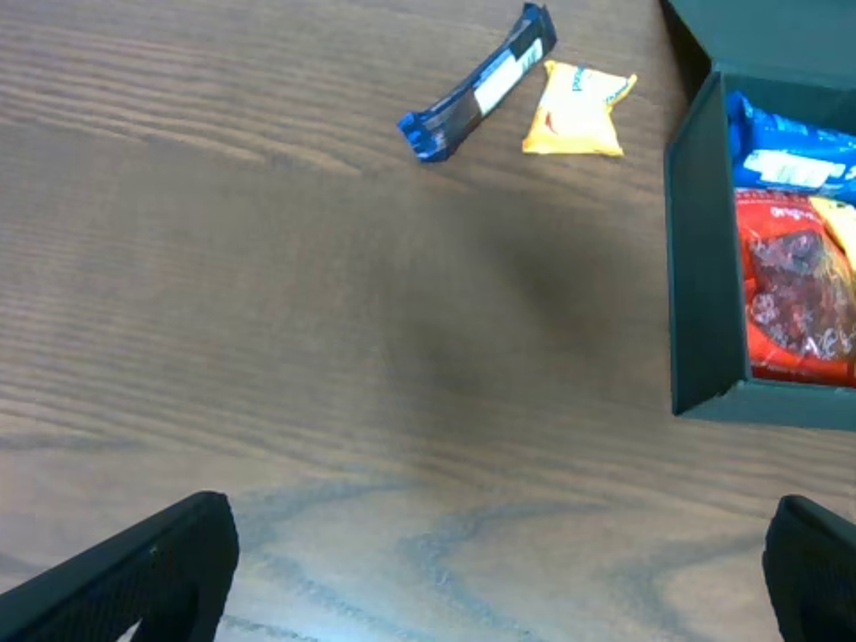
Q: How far does the hand have to reach forward to get level with the red bag seen at (803,318)?
A: About 21.1 cm along the axis.
Q: left or right to line up w/ the yellow bag seen at (573,131)?
A: right
Q: Determine the left-right offset of the dark blue snack packet seen at (434,127) from the fingertips.
A: About 3.8 cm to the left.
Q: Compute the distance along the gripper's forward axis from the finger tips to the yellow bag seen at (573,131).
A: It's 31.0 cm.
